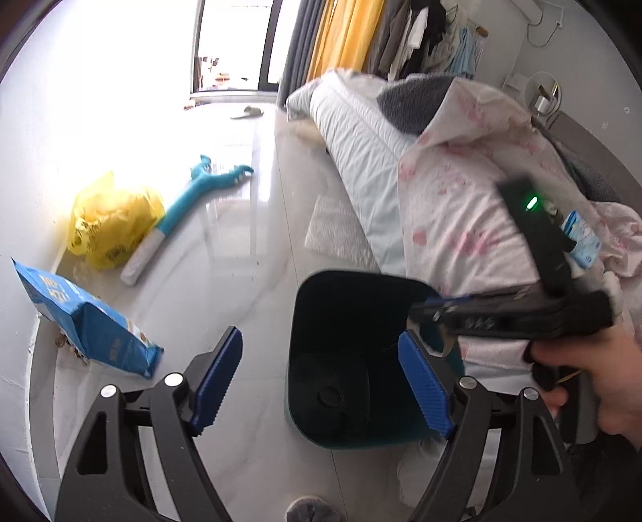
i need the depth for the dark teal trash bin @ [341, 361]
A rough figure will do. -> 51 centimetres
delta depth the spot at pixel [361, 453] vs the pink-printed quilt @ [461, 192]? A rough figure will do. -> 11 centimetres
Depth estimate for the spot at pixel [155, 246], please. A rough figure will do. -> 59 centimetres
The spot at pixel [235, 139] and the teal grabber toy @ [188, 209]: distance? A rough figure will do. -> 60 centimetres
